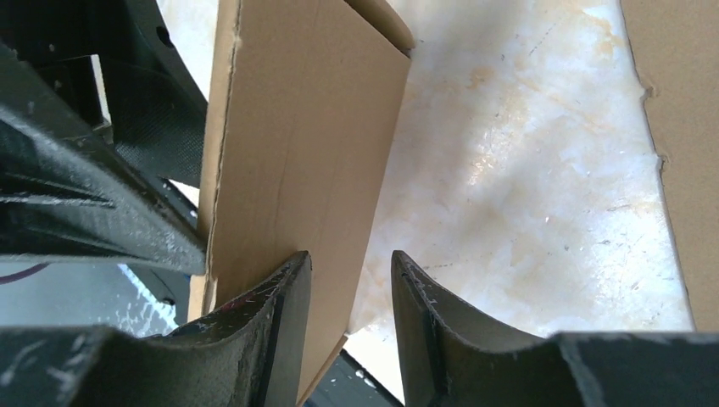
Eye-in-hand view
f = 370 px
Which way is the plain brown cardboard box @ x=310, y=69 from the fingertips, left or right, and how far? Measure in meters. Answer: left: 0.015 meters
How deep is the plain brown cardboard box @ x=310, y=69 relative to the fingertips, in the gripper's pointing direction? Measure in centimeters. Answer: approx. 5.1 centimeters
